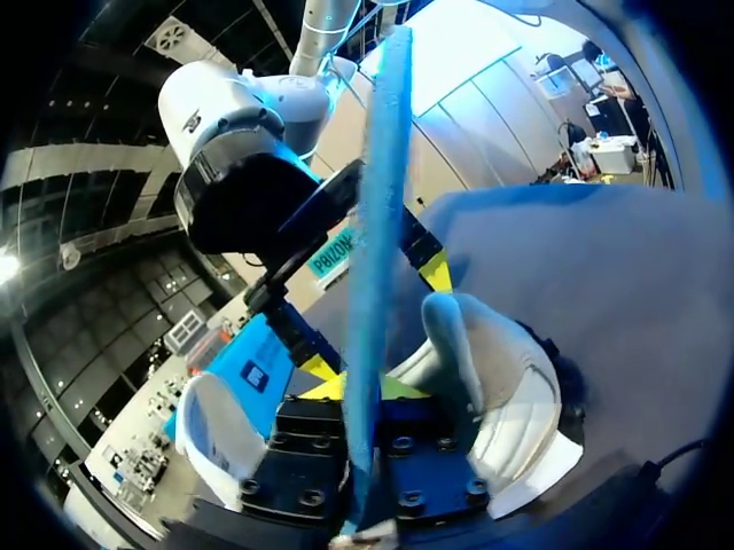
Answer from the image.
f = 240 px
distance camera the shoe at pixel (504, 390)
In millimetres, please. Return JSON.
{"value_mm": 67}
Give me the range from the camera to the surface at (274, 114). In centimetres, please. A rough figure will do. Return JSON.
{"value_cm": 16}
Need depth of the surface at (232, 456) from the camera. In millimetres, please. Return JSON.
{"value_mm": 84}
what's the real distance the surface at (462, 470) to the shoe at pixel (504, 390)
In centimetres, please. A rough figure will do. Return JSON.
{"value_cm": 3}
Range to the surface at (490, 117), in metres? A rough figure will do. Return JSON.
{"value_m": 1.60}
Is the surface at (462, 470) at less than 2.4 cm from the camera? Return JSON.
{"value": false}
